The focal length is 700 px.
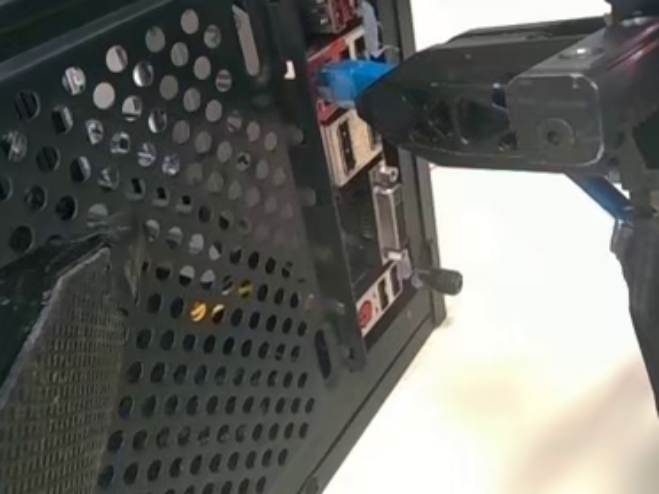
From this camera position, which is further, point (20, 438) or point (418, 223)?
point (418, 223)

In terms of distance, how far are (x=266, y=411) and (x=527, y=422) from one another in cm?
9.8

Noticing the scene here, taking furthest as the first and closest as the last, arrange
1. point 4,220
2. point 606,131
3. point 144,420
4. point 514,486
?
1. point 514,486
2. point 144,420
3. point 4,220
4. point 606,131

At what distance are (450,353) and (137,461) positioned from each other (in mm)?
151

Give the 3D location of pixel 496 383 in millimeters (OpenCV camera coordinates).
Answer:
(61, 50, 263)

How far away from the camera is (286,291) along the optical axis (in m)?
0.196

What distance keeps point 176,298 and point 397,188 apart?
101mm

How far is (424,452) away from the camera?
0.803 ft

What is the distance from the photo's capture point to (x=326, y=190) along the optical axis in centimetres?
19.9

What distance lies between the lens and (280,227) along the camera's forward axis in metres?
0.188

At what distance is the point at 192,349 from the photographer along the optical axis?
0.167 metres

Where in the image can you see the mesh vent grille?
(112, 319)

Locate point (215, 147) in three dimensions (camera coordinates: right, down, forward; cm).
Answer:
(-2.6, -2.3, 16.1)

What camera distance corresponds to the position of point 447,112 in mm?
149

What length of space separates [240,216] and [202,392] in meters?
0.044

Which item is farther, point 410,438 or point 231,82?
point 410,438

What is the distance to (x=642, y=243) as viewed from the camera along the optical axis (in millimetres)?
95

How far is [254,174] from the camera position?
174mm
